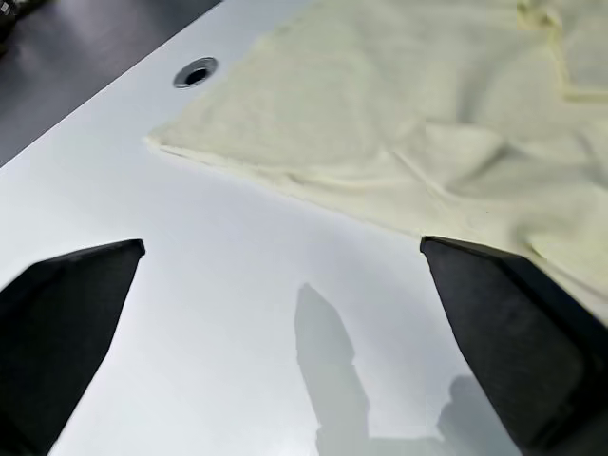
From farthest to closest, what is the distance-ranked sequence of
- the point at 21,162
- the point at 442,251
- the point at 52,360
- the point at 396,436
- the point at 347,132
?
1. the point at 21,162
2. the point at 347,132
3. the point at 396,436
4. the point at 442,251
5. the point at 52,360

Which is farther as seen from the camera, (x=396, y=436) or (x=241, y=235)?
(x=241, y=235)

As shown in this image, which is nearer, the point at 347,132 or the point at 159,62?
the point at 347,132

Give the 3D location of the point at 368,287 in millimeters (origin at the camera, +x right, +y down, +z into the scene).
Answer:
(36, 26, 161)

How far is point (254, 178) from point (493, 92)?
7.55 inches

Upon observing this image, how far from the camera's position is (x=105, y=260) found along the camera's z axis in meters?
0.082

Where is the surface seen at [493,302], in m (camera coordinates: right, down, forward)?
(0.043, 0.014, 0.066)

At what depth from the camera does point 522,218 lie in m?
0.152

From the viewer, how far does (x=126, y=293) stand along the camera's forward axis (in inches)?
3.61

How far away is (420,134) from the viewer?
8.18 inches

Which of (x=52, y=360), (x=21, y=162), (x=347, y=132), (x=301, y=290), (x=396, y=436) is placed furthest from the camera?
(x=21, y=162)

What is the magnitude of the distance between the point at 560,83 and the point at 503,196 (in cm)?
11.3

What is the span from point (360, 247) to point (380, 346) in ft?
0.192

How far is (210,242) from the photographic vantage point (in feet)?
0.710

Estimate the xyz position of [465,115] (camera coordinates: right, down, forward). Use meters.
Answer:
(0.115, -0.090, 0.206)

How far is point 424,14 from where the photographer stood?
0.990ft

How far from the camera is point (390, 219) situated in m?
0.179

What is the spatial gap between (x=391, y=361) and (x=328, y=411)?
1.51 inches

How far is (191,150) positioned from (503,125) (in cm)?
26.6

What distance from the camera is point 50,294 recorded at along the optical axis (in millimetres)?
61

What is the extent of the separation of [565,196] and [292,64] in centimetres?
29.4

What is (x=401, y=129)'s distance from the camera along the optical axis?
21.8 cm

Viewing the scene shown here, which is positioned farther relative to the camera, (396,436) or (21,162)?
(21,162)
